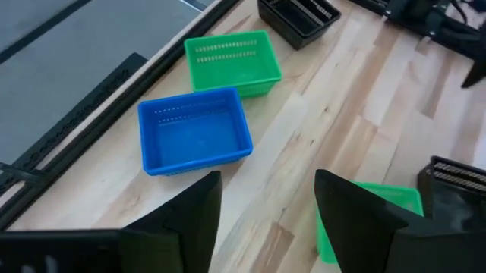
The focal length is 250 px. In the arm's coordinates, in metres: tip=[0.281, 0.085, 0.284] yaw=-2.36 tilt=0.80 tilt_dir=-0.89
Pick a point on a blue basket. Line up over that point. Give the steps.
Blue basket: at (194, 133)
Spot straight below the gripper: (233, 235)
Gap right in the image ≈ -0.071 m
Gap up in the image ≈ 0.164 m
Image right, in the arm's axes = (cos(yaw), sin(yaw)) = (cos(-2.36), sin(-2.36)) = (-0.710, -0.704)
Image up, in the arm's axes = (-sin(yaw), cos(yaw)) = (0.704, -0.710)
Move = gap right × image right + gap up × image up = -0.071 × (-0.710, -0.704) + 0.164 × (0.704, -0.710) = (0.166, -0.066) m
New position = tip + move = (0.281, 0.085) + (0.166, -0.066) = (0.447, 0.019) m
Distance to move = √(0.166² + (-0.066)²) = 0.179 m
Lined up to begin with (within 0.02 m)? 0.179 ≥ 0.02, so no
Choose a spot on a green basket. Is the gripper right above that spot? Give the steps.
Green basket: at (231, 60)
Spot straight below the gripper: (233, 235)
Gap right in the image ≈ -0.010 m
Gap up in the image ≈ 0.329 m
Image right, in the arm's axes = (cos(yaw), sin(yaw)) = (cos(-2.36), sin(-2.36)) = (-0.710, -0.704)
Image up, in the arm's axes = (-sin(yaw), cos(yaw)) = (0.704, -0.710)
Move = gap right × image right + gap up × image up = -0.010 × (-0.710, -0.704) + 0.329 × (0.704, -0.710) = (0.239, -0.227) m
New position = tip + move = (0.281, 0.085) + (0.239, -0.227) = (0.520, -0.142) m
Distance to move = √(0.239² + (-0.227)²) = 0.330 m
Lined up (within 0.02 m)? 0.330 ≥ 0.02, so no
